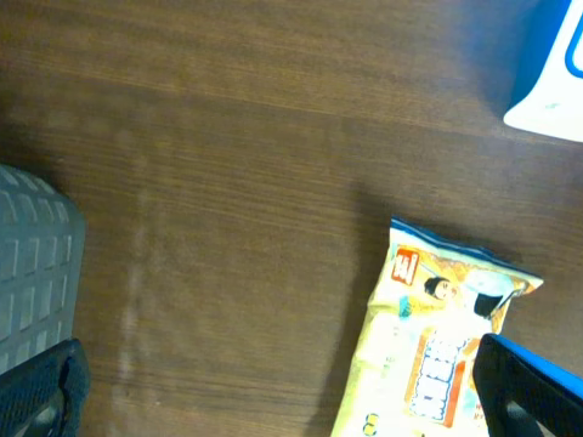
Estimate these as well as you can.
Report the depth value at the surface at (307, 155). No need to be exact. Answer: I'd estimate 35 cm.
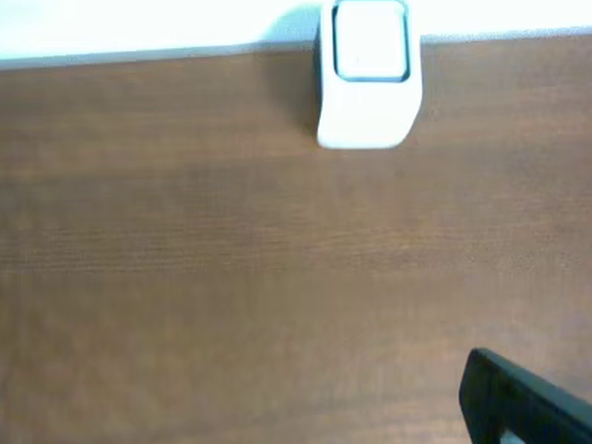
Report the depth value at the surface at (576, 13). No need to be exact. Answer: I'd estimate 57 cm.
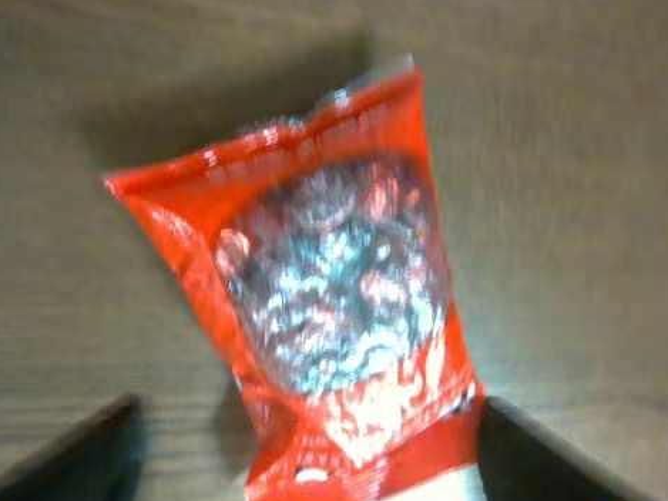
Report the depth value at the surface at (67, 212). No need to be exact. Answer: I'd estimate 16 cm.
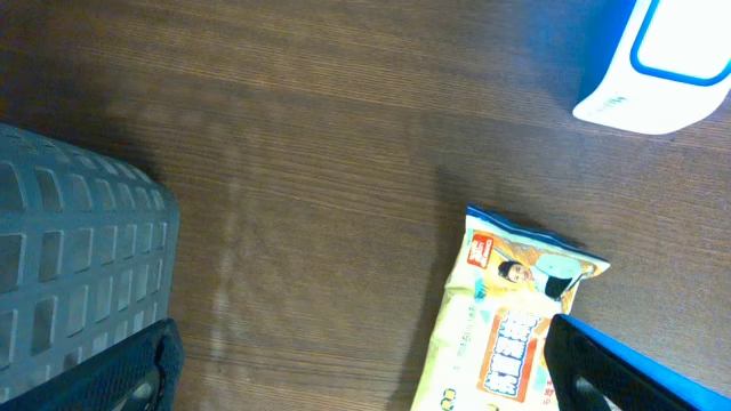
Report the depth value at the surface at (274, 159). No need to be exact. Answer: I'd estimate 35 cm.
